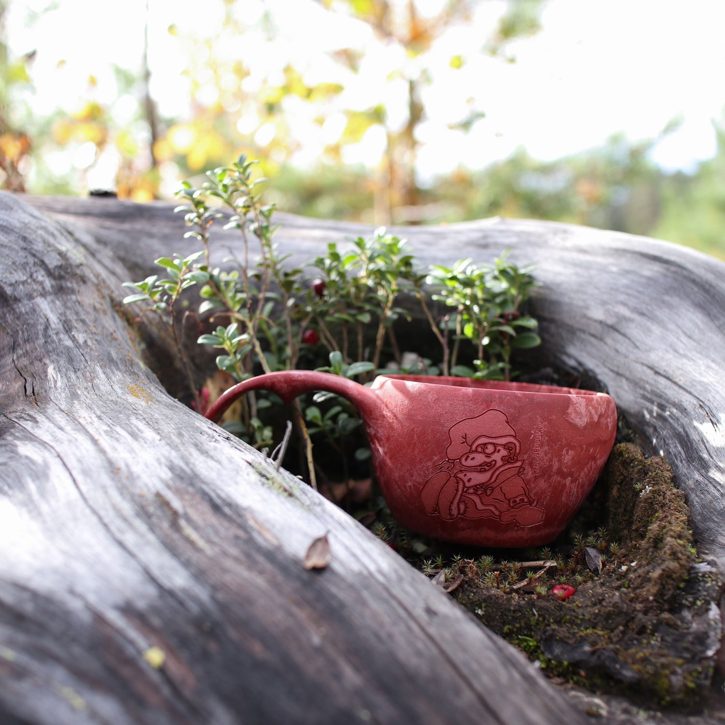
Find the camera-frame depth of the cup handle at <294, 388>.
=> 0.300 metres
